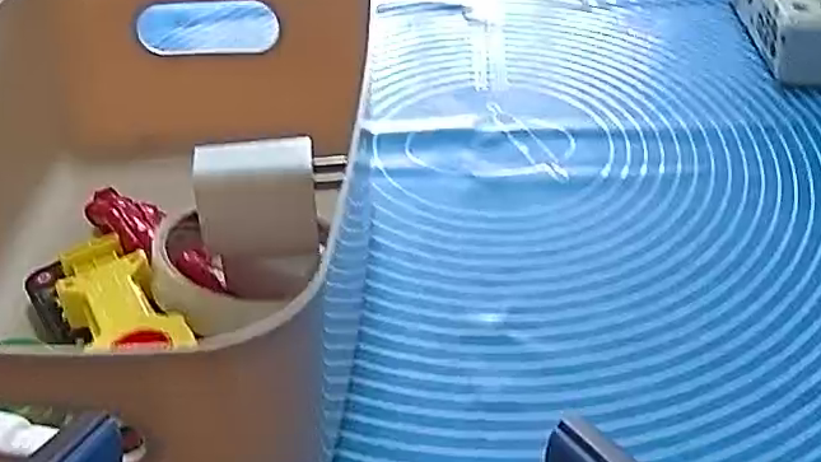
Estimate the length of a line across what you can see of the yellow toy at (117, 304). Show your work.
Real size ≈ 3.5 cm
Edges: (77, 329), (150, 286)
Size in the image = sqrt((150 - 77)^2 + (329 - 286)^2) = 85 px
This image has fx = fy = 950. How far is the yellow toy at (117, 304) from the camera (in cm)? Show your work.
Distance from the camera = focal length * real size / size in the image = 950 * 3.5 / 85 = 39.1 cm
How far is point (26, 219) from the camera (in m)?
0.486
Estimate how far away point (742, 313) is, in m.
0.410
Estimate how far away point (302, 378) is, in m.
0.284
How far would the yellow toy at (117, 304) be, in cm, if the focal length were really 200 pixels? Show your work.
Distance from the camera = focal length * real size / size in the image = 200 * 3.5 / 85 = 8.2 cm
